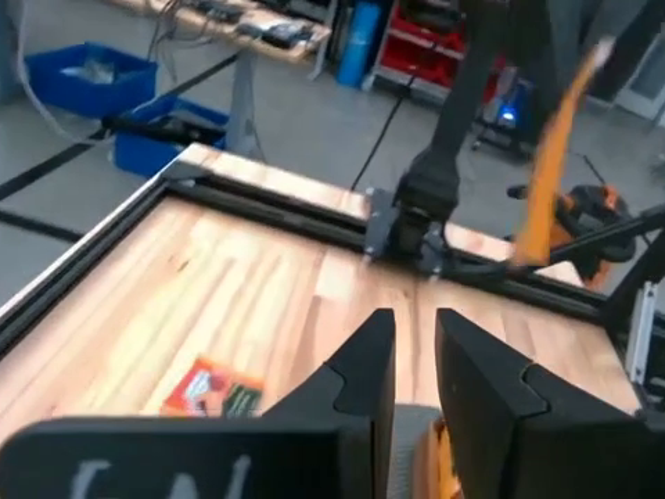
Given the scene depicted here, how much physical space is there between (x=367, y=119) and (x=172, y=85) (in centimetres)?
150.7

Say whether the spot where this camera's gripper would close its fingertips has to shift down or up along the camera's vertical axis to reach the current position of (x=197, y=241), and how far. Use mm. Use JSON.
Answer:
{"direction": "up", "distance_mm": 30}

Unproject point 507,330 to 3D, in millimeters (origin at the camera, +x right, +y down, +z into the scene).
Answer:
(256, 119, 632)

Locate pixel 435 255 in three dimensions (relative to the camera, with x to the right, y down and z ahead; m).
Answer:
(0.160, 0.010, 0.682)

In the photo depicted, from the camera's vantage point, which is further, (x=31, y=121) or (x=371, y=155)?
(x=371, y=155)

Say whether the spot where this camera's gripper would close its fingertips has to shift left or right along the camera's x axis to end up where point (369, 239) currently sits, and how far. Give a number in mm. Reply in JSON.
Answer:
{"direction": "right", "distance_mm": 37}

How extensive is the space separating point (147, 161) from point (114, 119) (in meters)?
0.22

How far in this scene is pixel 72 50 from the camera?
2.73m

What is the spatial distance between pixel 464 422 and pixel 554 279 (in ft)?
2.51

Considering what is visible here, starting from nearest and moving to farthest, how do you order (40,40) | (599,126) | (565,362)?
(565,362) < (40,40) < (599,126)

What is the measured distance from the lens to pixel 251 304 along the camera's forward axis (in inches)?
21.74

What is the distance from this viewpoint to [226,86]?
135.39 inches

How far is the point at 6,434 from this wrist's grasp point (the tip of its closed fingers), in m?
0.40

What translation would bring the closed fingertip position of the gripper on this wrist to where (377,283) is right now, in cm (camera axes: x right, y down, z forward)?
(4.5, 2.9, 53.7)

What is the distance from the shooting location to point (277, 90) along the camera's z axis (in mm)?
3730

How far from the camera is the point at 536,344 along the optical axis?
622 mm

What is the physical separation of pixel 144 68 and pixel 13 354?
109.46 inches

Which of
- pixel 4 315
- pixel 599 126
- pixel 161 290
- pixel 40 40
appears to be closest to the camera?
pixel 4 315

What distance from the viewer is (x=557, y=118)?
6.69 inches

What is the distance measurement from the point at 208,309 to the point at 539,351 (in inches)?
17.75

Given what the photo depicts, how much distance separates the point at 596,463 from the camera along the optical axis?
0.04 metres

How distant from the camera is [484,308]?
66.1 cm

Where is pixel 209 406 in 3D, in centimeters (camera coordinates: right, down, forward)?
(-11.4, 14.8, 43.2)

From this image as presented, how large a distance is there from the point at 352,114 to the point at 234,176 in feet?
10.52

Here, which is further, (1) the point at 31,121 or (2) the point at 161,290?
(1) the point at 31,121

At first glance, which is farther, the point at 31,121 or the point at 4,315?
the point at 31,121

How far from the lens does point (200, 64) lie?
3628 mm
